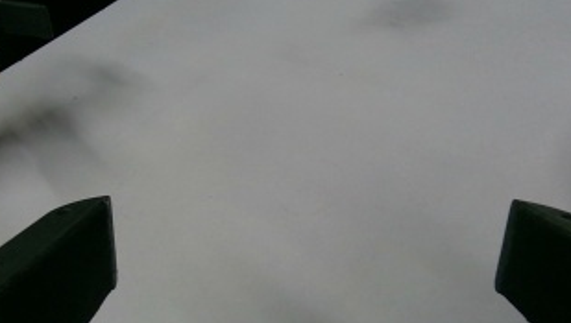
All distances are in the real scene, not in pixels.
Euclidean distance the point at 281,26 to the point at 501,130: 21 cm
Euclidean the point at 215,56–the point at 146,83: 7 cm
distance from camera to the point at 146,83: 36 cm
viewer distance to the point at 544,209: 8 cm
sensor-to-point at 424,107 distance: 24 cm
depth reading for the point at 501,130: 21 cm
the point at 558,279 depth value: 8 cm
